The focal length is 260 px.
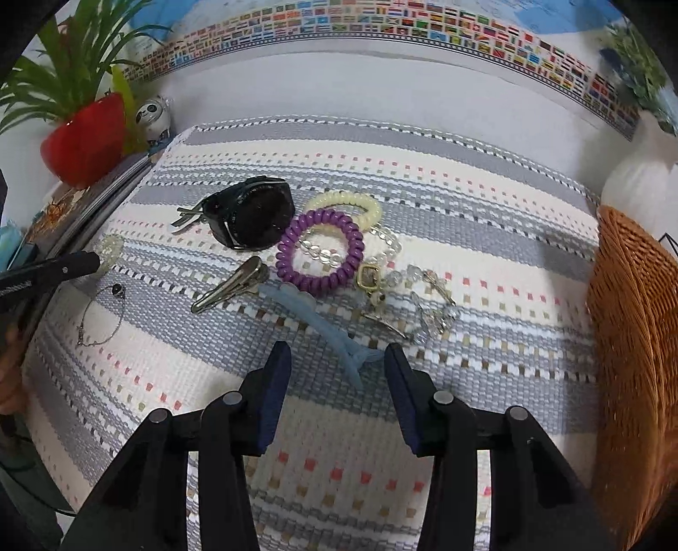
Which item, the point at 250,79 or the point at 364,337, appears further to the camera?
the point at 250,79

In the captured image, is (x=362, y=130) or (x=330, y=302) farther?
(x=362, y=130)

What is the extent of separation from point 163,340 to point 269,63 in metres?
0.347

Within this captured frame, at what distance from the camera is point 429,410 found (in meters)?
0.072

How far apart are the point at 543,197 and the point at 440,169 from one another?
0.414 feet

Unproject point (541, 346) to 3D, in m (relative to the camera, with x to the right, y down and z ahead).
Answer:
(0.127, 0.041, 0.123)

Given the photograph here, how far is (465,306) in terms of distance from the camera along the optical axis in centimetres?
14.3

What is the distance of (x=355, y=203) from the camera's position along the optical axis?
0.196 m

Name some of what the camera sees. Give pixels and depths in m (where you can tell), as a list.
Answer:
- silver clip (229, 286): 0.150 m
- dark pendant (102, 314)
- yellow coil (352, 199): 0.195 m
- light blue hair clip (314, 314): 0.137 m
- white vase (636, 178)
- clear bead bracelet (424, 305)

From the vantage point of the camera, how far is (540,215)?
19.5 centimetres

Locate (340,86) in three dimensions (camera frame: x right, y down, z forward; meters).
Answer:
(0.002, -0.244, 0.259)

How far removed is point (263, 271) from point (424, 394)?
0.120 metres

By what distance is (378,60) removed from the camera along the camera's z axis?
0.220m

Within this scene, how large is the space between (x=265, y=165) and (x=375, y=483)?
27.6 centimetres

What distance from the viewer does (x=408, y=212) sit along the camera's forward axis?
0.194 meters

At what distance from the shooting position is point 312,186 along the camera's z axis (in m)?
0.217

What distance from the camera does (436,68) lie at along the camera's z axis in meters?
0.207

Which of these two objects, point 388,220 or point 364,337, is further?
point 388,220
